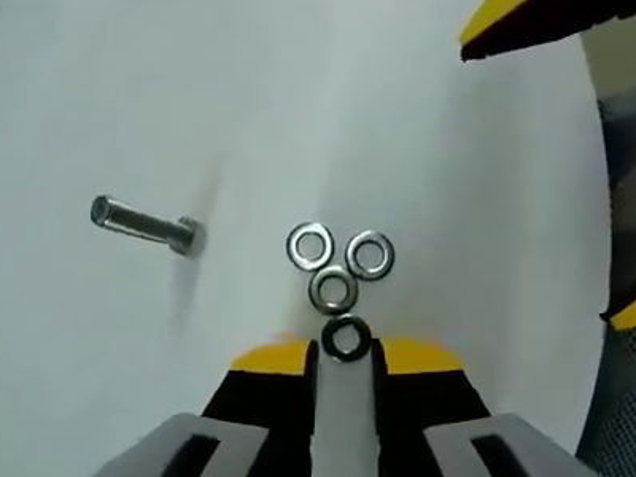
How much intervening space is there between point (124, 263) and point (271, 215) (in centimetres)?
8.0

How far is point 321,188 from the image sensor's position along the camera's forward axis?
0.140 m

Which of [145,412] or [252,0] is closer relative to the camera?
[145,412]

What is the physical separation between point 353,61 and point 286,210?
0.263 ft

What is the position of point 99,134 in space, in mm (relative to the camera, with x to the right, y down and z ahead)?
(-129, -55, 159)

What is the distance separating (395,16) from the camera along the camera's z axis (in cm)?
14.8

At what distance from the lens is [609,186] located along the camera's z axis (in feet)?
0.407

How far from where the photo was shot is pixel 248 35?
0.511 ft

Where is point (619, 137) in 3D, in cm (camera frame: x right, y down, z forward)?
(16.7, -4.9, 12.5)

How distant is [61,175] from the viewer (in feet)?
0.523

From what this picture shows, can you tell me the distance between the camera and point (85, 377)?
0.143 metres

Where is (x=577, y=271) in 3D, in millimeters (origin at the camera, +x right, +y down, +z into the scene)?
(120, 20, 122)

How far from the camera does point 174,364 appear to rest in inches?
5.45

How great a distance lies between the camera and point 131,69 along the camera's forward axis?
0.163 m

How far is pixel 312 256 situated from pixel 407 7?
143 mm

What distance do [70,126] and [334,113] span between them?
0.169m

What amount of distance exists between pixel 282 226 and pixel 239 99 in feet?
0.219

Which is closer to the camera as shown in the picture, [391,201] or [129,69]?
[391,201]

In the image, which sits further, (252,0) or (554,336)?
(252,0)

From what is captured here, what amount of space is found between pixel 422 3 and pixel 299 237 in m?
0.145

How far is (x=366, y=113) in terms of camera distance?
14.3 cm
